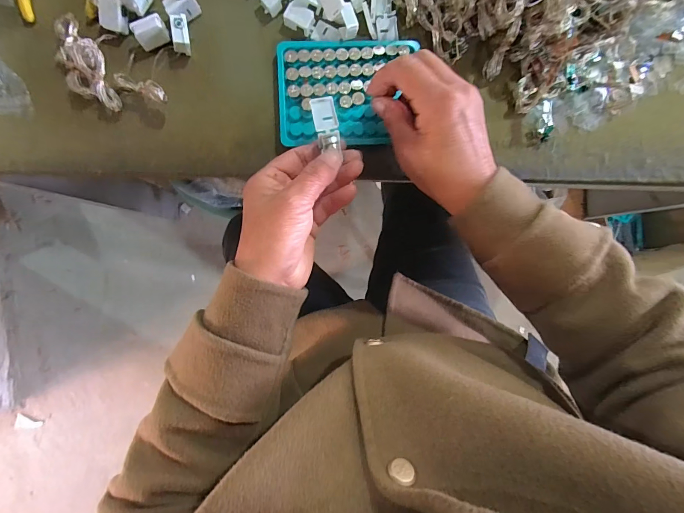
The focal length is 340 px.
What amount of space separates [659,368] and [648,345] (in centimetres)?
1.7

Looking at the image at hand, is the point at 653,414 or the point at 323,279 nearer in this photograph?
the point at 653,414

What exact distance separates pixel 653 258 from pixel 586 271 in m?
0.86

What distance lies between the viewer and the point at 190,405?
0.24 metres

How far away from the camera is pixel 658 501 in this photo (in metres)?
0.14

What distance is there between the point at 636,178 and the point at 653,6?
0.15 meters

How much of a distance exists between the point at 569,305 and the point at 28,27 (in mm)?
507

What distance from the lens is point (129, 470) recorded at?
240 mm

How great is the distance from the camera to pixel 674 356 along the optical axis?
231mm

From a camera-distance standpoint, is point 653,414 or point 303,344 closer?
point 653,414

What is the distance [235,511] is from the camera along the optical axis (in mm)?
168

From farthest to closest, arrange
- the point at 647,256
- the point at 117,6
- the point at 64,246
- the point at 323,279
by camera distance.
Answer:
the point at 64,246, the point at 647,256, the point at 323,279, the point at 117,6

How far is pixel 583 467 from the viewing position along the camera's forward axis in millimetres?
157

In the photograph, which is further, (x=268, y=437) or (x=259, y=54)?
(x=259, y=54)

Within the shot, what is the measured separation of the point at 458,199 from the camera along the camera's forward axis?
0.26 metres

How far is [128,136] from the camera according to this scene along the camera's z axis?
305 mm

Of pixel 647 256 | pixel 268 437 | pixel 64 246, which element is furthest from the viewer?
pixel 64 246

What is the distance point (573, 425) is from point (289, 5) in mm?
374

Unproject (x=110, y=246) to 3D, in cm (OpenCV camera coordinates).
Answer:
(-66.3, -3.0, 96.5)

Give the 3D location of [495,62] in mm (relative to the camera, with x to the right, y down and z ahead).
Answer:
(142, -179, 310)

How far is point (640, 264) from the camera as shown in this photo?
847 mm

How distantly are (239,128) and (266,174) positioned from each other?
0.08m

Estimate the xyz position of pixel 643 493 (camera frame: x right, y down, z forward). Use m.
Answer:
(0.128, 0.101, 0.143)
